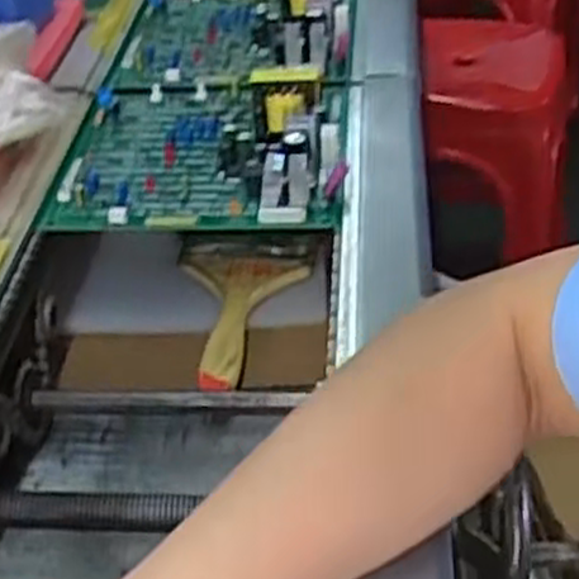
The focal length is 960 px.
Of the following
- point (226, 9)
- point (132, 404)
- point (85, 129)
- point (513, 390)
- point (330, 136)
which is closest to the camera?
point (513, 390)

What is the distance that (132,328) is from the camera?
2.188 ft

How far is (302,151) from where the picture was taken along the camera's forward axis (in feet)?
1.949

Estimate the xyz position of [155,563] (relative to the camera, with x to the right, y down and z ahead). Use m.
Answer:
(-0.044, 0.089, 0.306)

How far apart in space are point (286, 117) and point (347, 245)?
0.140 meters

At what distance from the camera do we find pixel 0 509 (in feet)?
1.649

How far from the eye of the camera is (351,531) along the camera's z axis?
320mm

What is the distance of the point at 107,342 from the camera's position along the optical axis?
2.185ft

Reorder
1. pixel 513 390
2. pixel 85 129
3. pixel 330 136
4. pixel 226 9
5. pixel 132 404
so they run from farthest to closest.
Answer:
pixel 226 9 → pixel 85 129 → pixel 330 136 → pixel 132 404 → pixel 513 390

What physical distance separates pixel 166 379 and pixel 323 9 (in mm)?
330

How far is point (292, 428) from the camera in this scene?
13.55 inches

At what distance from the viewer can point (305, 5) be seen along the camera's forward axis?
2.626 ft

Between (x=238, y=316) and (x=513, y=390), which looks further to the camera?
(x=238, y=316)

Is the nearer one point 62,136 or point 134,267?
point 62,136

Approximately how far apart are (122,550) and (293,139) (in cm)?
26.6

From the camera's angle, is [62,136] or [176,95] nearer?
[62,136]

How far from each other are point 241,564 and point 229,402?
0.252 meters

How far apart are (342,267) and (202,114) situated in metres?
0.229

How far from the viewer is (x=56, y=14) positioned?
0.816 meters

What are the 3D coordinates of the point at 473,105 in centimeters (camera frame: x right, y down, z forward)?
(26.0, -26.0, 140.7)

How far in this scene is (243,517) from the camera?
31.1 centimetres

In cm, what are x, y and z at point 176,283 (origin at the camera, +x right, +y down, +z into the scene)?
(-8.1, -0.4, 69.1)

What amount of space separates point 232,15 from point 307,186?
31.3 cm
